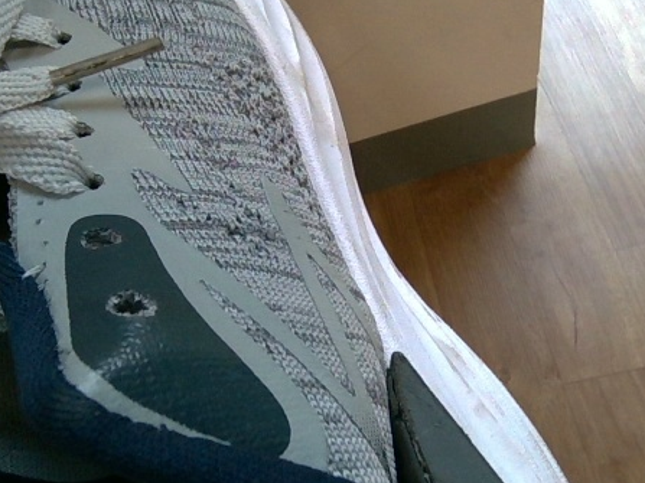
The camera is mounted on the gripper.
| point x=175, y=116 z distance from camera | 9.5 centimeters |
| farther from viewpoint point x=331, y=214 vs point x=635, y=284 | point x=635, y=284 |
| point x=612, y=193 camera depth | 69.9 centimeters |
| camera proximity point x=632, y=436 vs point x=64, y=75 | point x=64, y=75 |
